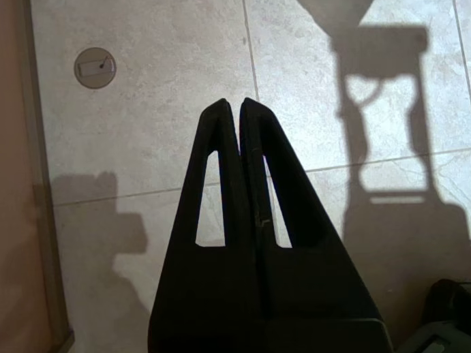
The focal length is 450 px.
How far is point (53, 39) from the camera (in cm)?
63.2
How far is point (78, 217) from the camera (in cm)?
61.6
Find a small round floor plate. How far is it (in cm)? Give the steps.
Position in the image: (94, 63)
Edges: (80, 53), (109, 82)
Size in the image = sqrt((109 - 80)^2 + (82 - 53)^2) = 41 px
True size: about 5.8 cm
Depth = focal length * true size / size in the image = 450 * 5.8 / 41 = 63.7 cm
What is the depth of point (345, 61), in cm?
63.5
